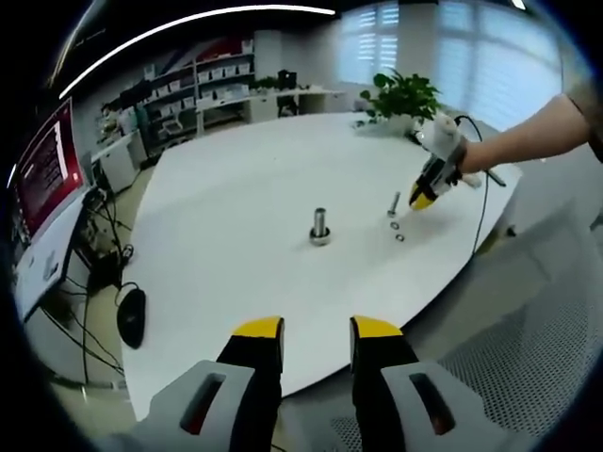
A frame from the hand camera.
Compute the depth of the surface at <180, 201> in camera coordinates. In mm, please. 460
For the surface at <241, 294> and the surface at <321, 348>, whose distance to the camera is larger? surface at <241, 294>
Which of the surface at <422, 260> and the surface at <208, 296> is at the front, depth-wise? surface at <208, 296>
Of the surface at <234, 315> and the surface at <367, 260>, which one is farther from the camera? surface at <367, 260>
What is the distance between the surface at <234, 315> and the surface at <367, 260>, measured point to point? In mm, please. 235
